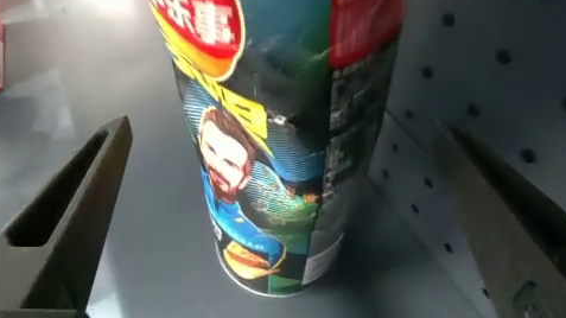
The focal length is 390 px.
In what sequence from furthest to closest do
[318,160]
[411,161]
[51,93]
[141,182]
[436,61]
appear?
[51,93] → [141,182] → [411,161] → [436,61] → [318,160]

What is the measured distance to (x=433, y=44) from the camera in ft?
0.510

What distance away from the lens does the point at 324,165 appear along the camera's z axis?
0.349 feet

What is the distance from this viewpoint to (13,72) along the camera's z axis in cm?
31.3

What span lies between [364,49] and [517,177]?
50 mm

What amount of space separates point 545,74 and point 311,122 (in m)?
0.079

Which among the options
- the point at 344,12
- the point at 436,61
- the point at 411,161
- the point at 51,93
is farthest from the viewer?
the point at 51,93

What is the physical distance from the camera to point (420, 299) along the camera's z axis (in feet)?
0.709

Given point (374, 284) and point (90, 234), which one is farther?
point (374, 284)

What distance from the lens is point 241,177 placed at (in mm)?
113

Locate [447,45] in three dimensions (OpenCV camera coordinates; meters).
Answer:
(0.062, -0.043, 0.150)

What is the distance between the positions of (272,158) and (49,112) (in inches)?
10.31

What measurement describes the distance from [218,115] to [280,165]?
0.022 metres

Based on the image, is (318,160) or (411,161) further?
(411,161)

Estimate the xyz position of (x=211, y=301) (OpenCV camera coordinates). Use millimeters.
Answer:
(-39, 77, 212)

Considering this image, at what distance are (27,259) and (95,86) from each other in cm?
27.4

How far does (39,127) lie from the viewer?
0.280 metres

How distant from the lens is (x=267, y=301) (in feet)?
0.699

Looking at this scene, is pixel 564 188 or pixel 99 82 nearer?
pixel 564 188

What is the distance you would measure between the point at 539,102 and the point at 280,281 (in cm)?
11.9

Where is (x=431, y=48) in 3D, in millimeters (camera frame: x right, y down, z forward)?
(59, -44, 157)

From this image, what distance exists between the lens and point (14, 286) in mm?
65

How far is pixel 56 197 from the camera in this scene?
0.278 ft
